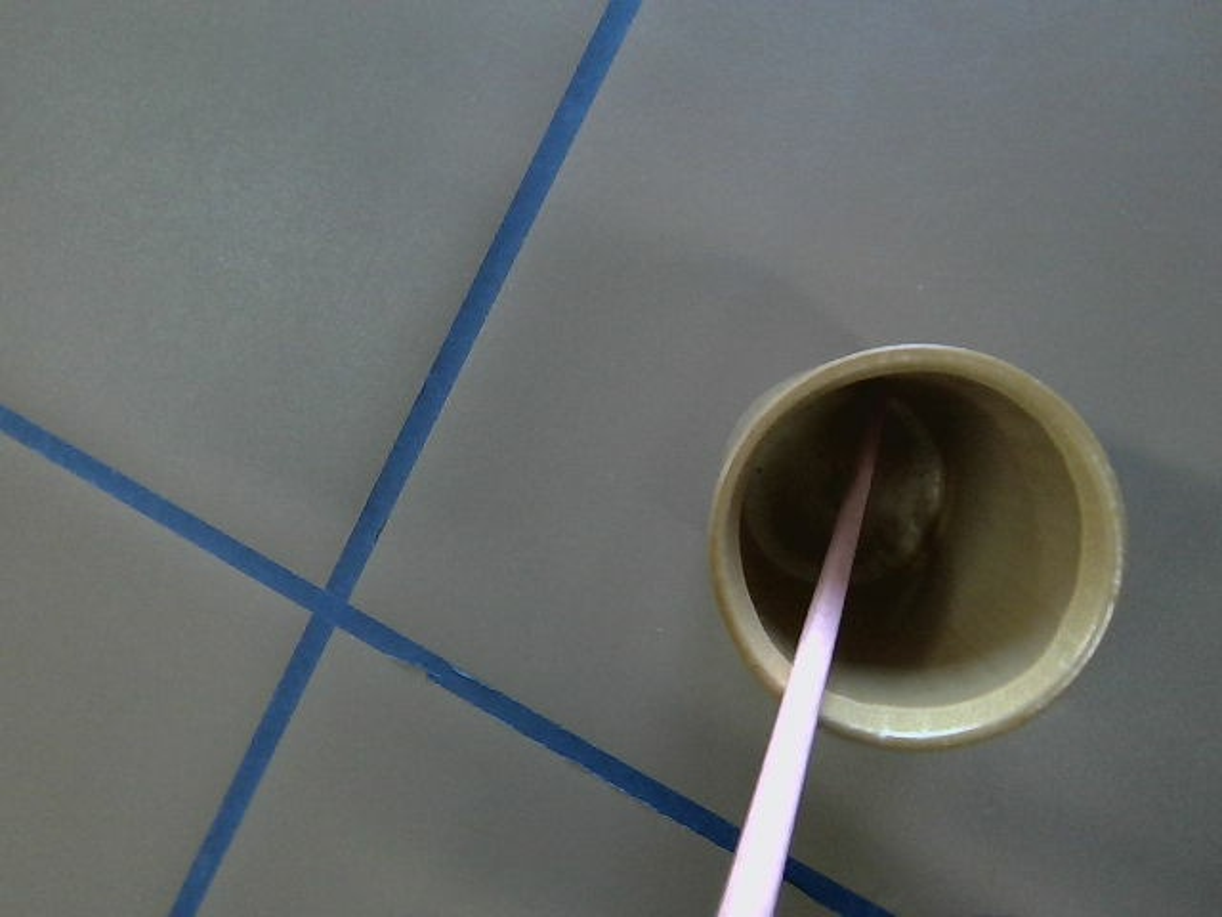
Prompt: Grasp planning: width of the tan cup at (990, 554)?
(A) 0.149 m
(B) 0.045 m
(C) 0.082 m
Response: C

